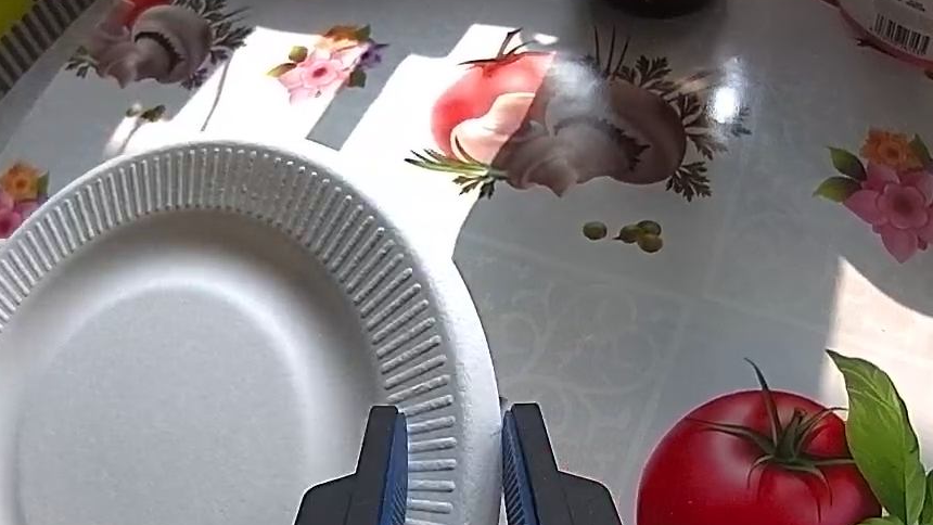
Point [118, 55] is 0.020m above the table.
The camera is 0.182m above the table.
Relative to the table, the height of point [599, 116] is 0.000m.
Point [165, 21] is 0.016m above the table.
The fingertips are 0.058m off the table.
